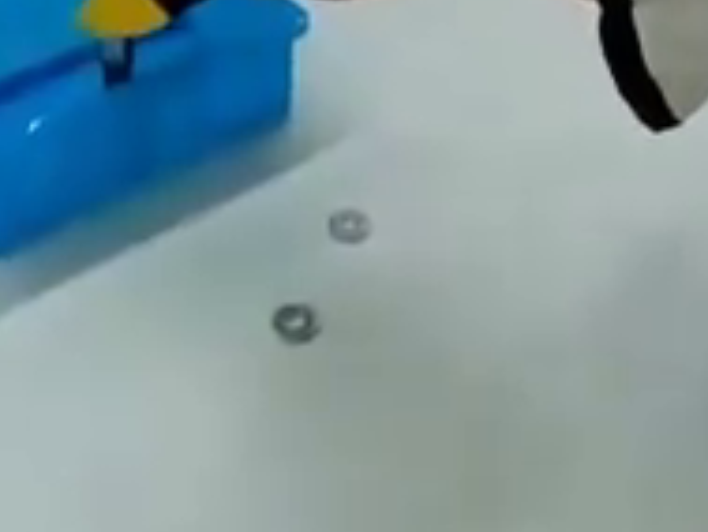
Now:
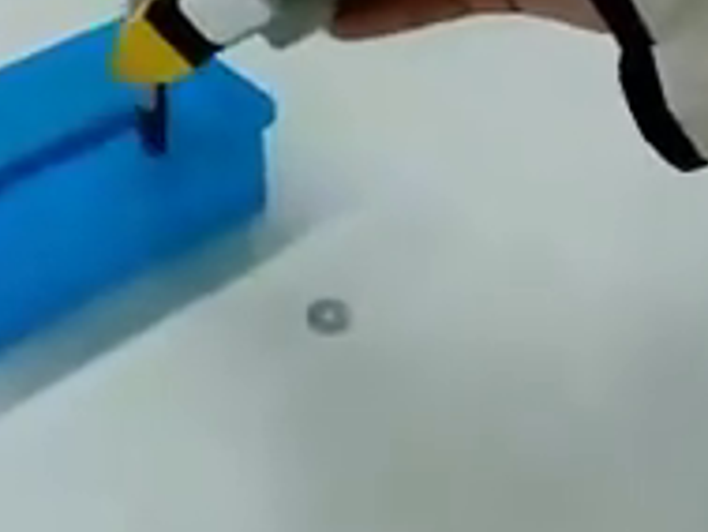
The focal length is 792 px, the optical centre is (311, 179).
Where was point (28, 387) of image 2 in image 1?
[44, 283]
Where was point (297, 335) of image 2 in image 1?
[318, 244]
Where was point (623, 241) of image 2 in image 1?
[634, 180]
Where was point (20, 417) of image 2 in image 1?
[36, 312]
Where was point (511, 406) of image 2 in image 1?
[522, 327]
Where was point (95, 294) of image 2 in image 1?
[114, 196]
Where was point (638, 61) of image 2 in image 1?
moved
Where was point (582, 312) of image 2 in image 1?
[593, 244]
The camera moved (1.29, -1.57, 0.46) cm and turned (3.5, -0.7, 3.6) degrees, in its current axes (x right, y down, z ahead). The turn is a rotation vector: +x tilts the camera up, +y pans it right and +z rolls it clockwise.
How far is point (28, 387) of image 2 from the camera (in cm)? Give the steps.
Match in image 1: (44, 283)
Lens distortion: too large to triangulate
Depth ≈ 28.4 cm
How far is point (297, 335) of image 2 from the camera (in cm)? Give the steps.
Match in image 1: (318, 244)
Lens distortion: small
Without the rotation = (318, 244) rotated by (-3.5, 0.7, -3.6) degrees = (333, 292)
Disparity in y = 292 - 335 = -43 px
Pixels from centre = 292 - 179 = 113 px
Depth = (focal length × move down - pixels from centre × move ahead) / disparity = (792 × (-1.57) - 113 × 0.46) / (-43) = (-1243.44 - 51.98) / (-43) = -1295.42 / (-43) = 30.1 cm
